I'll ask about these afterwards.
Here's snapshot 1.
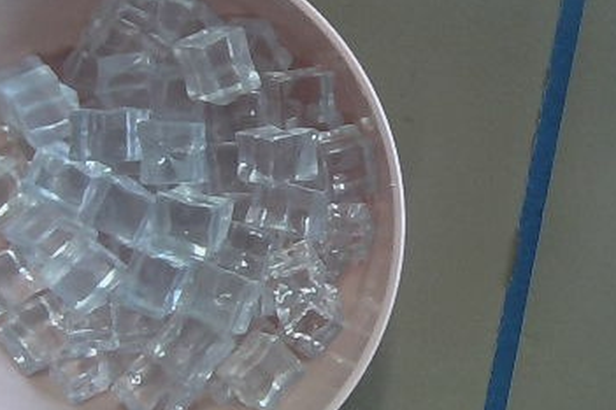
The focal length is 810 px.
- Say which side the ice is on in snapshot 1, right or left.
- left
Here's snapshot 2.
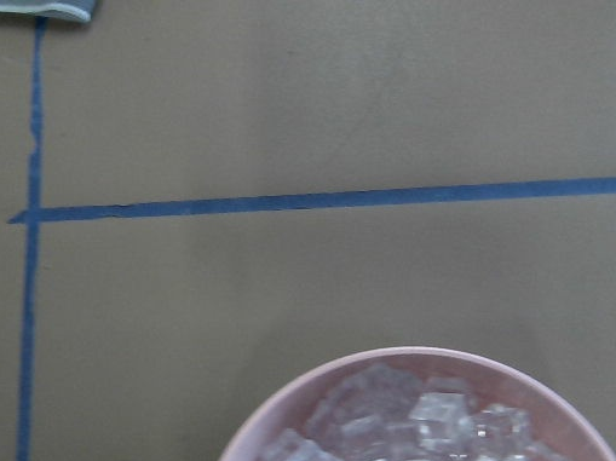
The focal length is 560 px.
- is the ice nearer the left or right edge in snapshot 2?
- right
